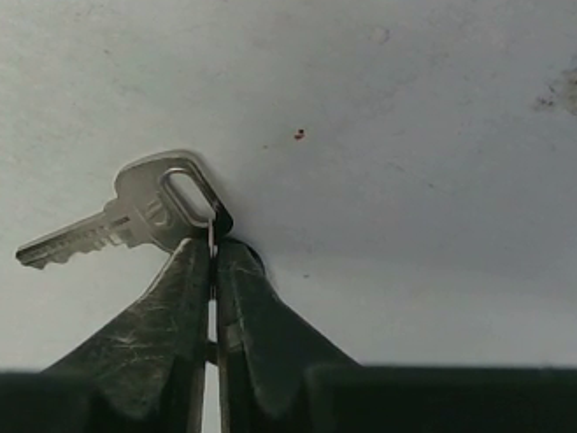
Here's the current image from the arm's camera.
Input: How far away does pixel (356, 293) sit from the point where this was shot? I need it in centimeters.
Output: I'd say 17 cm.
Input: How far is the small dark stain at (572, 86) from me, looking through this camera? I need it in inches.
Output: About 5 in from the camera.
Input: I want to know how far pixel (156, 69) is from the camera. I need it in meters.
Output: It's roughly 0.13 m from the lens.
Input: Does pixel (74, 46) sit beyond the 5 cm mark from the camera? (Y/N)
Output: Y
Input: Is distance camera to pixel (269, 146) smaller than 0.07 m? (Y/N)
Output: N
